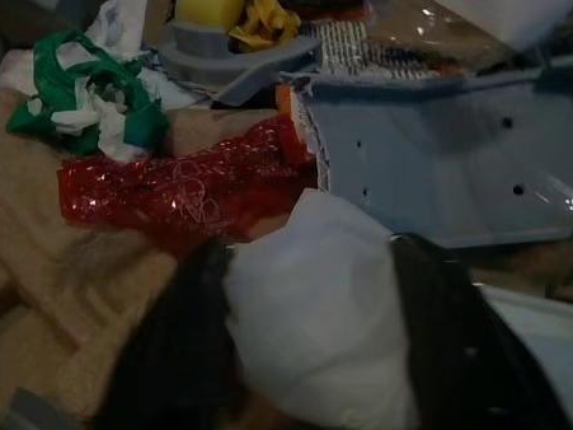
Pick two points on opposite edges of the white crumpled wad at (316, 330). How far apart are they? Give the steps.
Actual span ~ 4.6 cm
Opposite edges: (299, 200), (330, 427)
Apparent span = sqrt((330 - 299)**2 + (427 - 200)**2) = 229 px
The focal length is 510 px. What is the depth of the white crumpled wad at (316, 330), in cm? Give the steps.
Depth = focal length * actual span / apparent span = 510 * 4.6 / 229 = 10.2 cm
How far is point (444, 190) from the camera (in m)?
0.146
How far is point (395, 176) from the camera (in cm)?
14.5
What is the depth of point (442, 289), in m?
0.085
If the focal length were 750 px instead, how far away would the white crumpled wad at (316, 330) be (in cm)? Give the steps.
Depth = focal length * actual span / apparent span = 750 * 4.6 / 229 = 15.1 cm
